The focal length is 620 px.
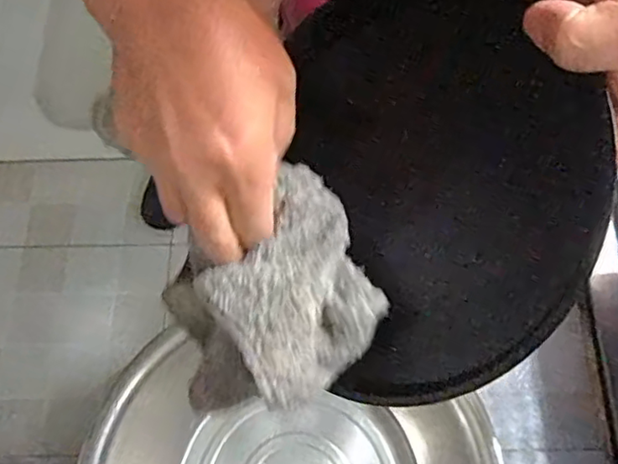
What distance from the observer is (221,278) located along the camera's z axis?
0.344 meters

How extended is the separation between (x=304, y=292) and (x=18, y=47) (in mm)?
1036

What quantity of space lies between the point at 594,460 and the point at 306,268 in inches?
26.26

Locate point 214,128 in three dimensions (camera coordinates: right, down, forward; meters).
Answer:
(-0.044, -0.048, 0.291)

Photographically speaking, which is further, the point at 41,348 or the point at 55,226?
the point at 55,226

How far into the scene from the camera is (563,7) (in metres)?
0.266

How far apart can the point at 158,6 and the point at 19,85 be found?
3.123ft

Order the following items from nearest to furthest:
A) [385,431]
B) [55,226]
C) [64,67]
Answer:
[385,431] → [55,226] → [64,67]

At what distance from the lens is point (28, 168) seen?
3.329ft

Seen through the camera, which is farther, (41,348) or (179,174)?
(41,348)

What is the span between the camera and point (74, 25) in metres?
1.173

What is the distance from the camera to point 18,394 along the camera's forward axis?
85.5cm

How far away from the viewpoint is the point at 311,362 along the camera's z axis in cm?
31.2

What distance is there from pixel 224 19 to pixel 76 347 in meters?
0.713

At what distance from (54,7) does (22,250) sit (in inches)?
19.17

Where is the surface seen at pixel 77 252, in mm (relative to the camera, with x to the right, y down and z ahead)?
(-349, 32, 943)

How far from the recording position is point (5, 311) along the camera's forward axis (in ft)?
2.984

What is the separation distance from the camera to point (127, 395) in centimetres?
72.0

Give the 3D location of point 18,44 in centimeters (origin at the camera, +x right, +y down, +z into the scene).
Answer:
(-52.9, -34.2, 114.0)

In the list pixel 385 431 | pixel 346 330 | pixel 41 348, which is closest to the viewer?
pixel 346 330

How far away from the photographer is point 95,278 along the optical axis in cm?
92.9

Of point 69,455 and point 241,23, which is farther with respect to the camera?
point 69,455

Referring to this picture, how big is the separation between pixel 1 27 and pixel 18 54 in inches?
2.21
